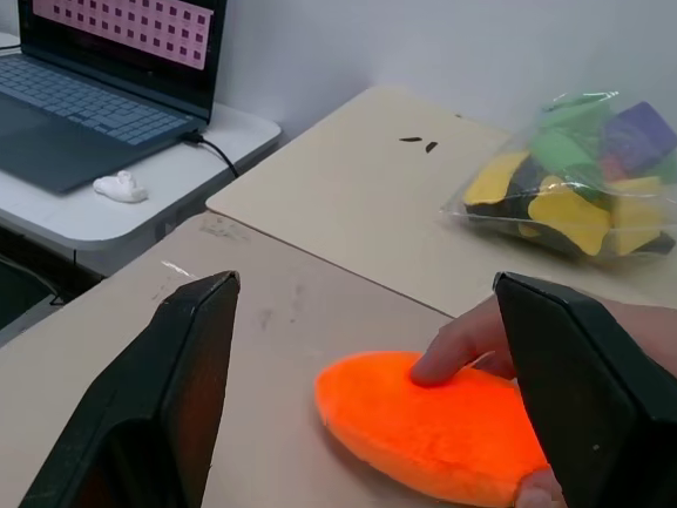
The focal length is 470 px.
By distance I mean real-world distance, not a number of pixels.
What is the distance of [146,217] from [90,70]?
33.9cm

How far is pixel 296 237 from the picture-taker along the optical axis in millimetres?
320

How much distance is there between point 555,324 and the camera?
80 mm

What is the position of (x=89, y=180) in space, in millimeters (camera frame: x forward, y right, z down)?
(453, -246, -73)

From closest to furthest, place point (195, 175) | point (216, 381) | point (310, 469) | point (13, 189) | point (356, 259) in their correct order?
1. point (216, 381)
2. point (310, 469)
3. point (356, 259)
4. point (13, 189)
5. point (195, 175)

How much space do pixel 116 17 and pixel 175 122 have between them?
6.86 inches

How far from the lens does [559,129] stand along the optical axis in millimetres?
380

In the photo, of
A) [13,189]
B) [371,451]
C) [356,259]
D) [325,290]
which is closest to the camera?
[371,451]

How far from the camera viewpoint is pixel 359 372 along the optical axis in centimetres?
18.4

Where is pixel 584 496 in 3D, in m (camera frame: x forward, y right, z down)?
(0.070, 0.037, 0.037)

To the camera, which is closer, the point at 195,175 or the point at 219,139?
the point at 195,175

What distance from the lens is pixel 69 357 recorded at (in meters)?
0.20

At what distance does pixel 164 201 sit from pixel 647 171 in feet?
1.41

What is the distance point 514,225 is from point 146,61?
0.52 meters

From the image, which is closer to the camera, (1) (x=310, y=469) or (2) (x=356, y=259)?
(1) (x=310, y=469)

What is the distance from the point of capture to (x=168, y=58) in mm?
596

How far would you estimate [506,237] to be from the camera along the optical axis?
38.3cm

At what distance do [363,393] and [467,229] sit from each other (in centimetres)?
23.6

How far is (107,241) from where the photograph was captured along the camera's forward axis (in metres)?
0.40

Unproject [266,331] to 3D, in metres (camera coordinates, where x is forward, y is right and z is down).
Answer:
(0.244, -0.038, 0.041)

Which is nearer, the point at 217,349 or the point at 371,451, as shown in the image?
the point at 217,349

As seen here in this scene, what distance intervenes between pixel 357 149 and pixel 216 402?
0.39 m

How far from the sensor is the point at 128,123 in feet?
1.80
